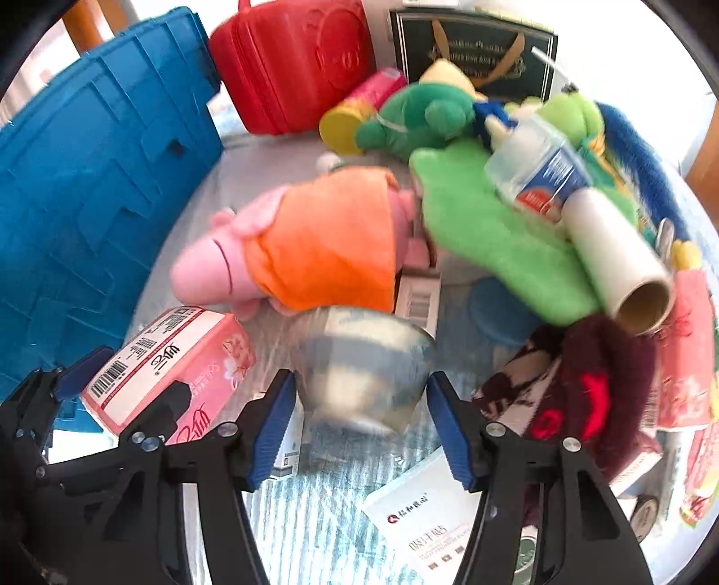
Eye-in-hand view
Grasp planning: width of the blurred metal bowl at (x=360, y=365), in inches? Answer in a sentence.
Width-wise, the blurred metal bowl at (x=360, y=365) comes in at 2.2in.
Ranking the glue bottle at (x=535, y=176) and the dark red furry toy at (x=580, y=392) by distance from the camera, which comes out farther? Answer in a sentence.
Between the dark red furry toy at (x=580, y=392) and the glue bottle at (x=535, y=176), the one that lies farther from the camera is the glue bottle.
